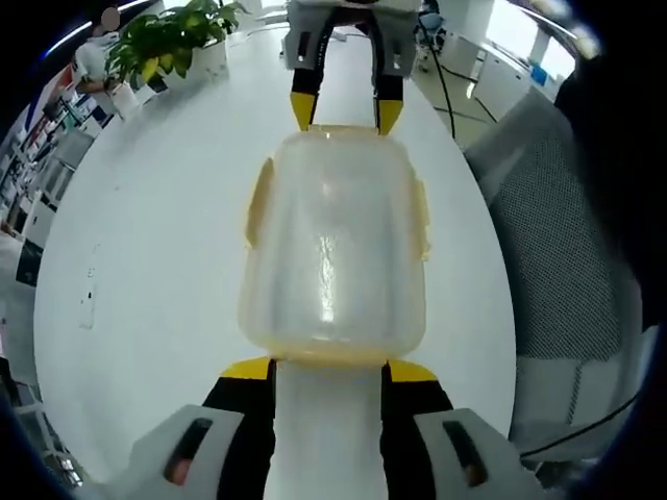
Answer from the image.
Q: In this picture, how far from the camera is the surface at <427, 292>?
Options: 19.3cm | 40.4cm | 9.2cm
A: 19.3cm
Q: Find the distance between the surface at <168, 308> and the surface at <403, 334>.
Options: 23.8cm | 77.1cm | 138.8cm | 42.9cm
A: 23.8cm
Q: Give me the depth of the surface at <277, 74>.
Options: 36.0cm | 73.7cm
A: 36.0cm
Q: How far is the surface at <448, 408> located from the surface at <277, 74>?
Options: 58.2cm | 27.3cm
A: 58.2cm
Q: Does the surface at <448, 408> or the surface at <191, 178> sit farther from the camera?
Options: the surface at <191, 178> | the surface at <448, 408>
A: the surface at <191, 178>
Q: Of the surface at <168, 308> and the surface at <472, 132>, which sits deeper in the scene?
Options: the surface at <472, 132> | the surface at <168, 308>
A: the surface at <472, 132>
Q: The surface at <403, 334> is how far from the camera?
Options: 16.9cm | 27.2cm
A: 16.9cm
